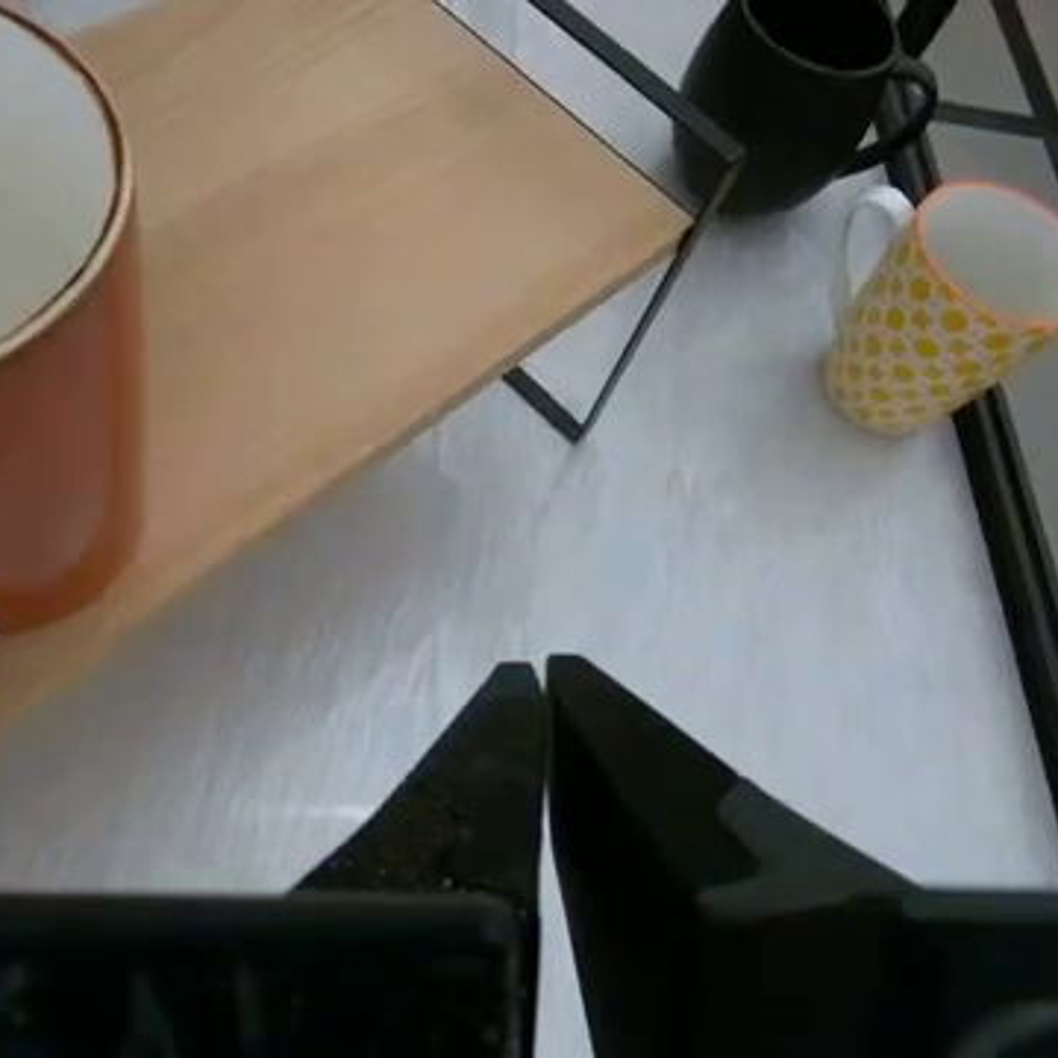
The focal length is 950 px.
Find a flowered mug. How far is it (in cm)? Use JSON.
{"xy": [918, 304], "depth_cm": 42.6}
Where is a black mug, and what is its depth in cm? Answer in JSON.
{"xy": [794, 63], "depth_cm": 46.0}
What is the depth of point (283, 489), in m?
0.271
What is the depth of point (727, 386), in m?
0.502
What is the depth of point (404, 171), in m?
0.333
